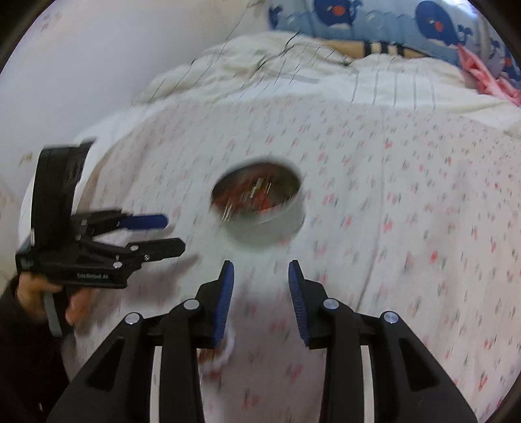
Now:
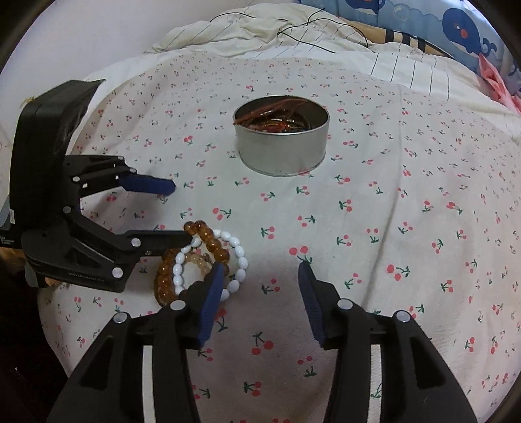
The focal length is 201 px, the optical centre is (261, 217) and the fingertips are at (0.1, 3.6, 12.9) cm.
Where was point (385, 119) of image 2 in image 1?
[367, 160]
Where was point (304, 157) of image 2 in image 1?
[283, 230]
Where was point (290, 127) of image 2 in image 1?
[268, 193]
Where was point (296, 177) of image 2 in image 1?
[275, 251]
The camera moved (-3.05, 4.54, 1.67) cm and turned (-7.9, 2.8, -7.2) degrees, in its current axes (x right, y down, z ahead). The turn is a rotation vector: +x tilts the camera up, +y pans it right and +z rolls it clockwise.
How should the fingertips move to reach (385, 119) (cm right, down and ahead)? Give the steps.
In image 1: (367, 160)
Lens distortion: too large to triangulate
Estimated depth ≈ 21.9 cm
Right of the camera ≈ 17.5 cm
Down from the camera ≈ -13.9 cm
From the fingertips = (right, down, depth) - fingertips = (17.5, -13.9, 21.9) - (0.1, 3.6, 12.9) = (17.4, -17.5, 9.0) cm
Between the fingers? no
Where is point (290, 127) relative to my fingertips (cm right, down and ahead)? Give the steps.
In image 1: (268, 193)
Lens distortion: too large to triangulate
Estimated depth ≈ 20.4 cm
Right of the camera ≈ 3.3 cm
Down from the camera ≈ -10.0 cm
From the fingertips = (right, down, depth) - fingertips = (3.3, -10.0, 20.4) - (0.1, 3.6, 12.9) = (3.2, -13.6, 7.5) cm
Between the fingers? no
